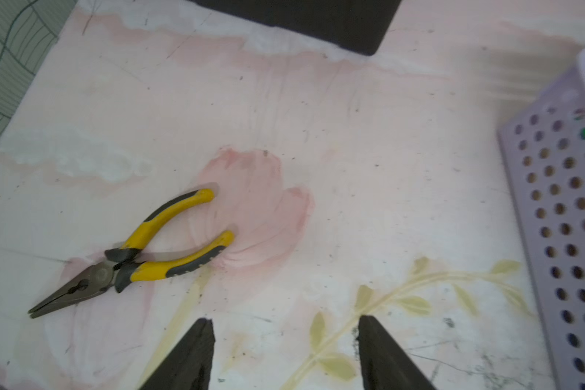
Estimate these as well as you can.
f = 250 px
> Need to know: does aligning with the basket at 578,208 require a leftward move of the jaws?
no
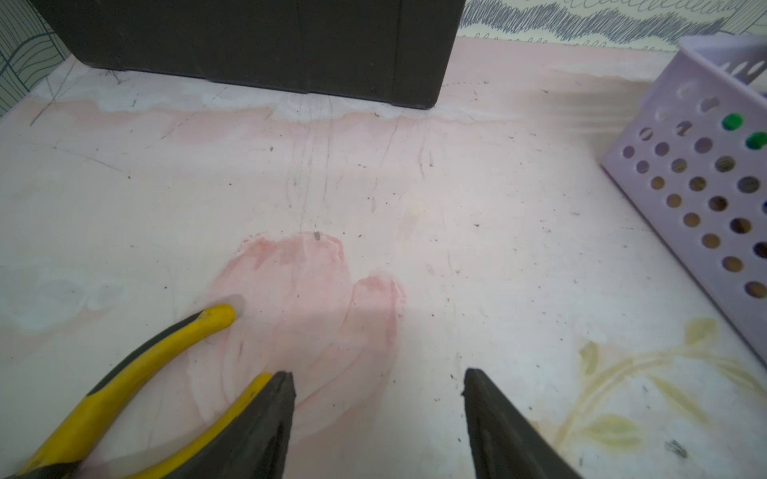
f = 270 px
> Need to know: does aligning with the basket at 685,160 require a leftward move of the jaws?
no
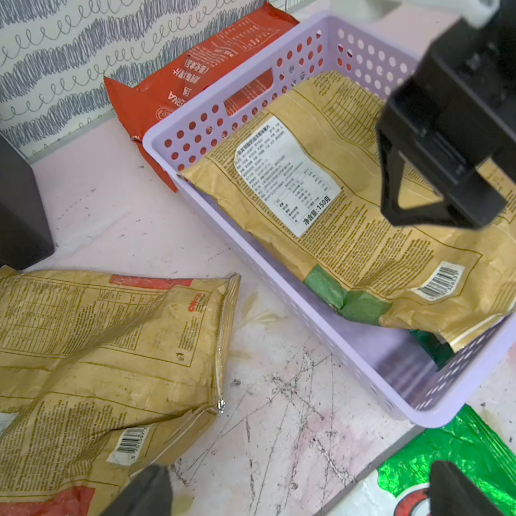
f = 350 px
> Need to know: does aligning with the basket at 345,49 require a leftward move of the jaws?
no
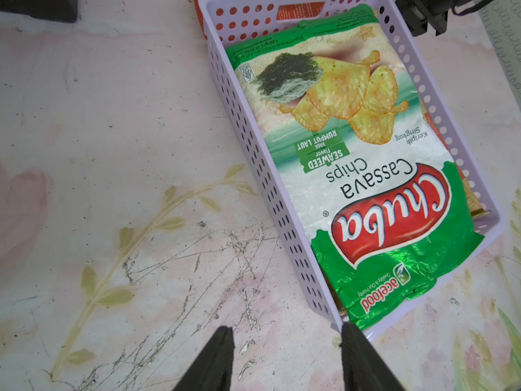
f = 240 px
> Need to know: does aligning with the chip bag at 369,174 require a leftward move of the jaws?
no
